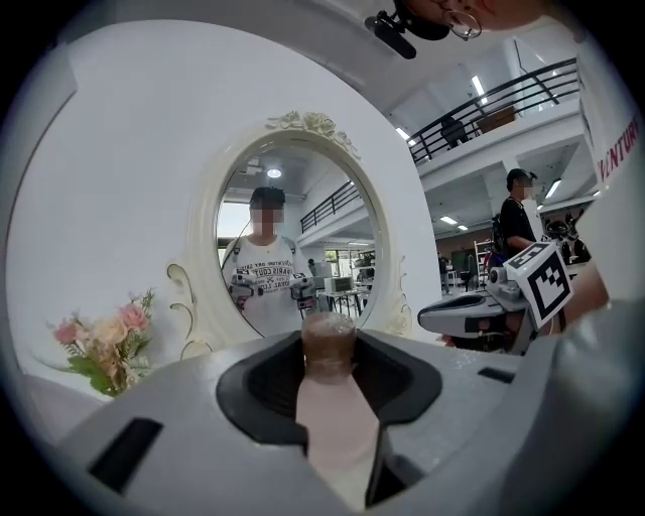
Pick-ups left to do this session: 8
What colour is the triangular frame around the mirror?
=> It's cream, but oval, not triangular
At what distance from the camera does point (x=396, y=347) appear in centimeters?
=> 6.4
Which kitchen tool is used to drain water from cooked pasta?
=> A colander
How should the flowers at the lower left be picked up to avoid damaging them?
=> Gently, by the stems
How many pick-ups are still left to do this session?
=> There are 8 pick-ups left to do.
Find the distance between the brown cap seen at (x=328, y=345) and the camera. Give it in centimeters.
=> 8.6
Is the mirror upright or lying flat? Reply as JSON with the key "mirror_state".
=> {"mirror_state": "upright"}
